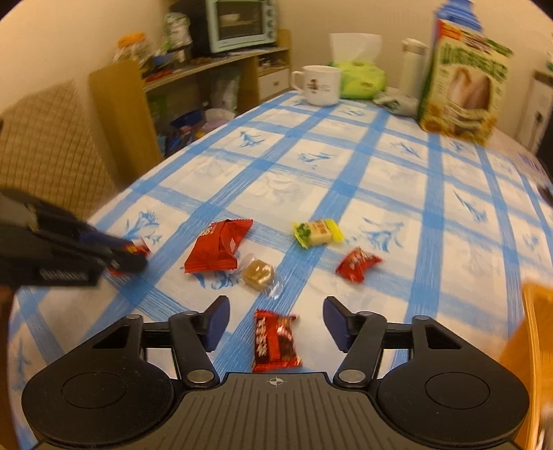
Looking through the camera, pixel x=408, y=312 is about 18.8 centimetres away.
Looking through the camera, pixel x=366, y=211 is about 27.0 centimetres away.
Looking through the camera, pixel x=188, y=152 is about 37.9 centimetres away.
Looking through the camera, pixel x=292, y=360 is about 15.6 centimetres away.
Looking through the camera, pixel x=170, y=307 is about 19.9 centimetres away.
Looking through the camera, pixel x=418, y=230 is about 24.8 centimetres away.
